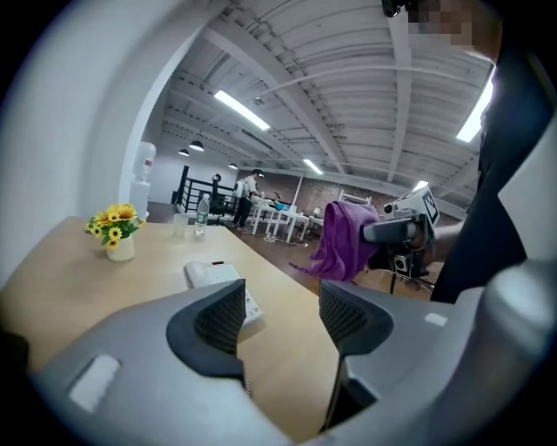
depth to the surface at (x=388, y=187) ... 11.8ft
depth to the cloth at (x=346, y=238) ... 0.5ft
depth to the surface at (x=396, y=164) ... 8.0ft
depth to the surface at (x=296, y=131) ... 10.3ft
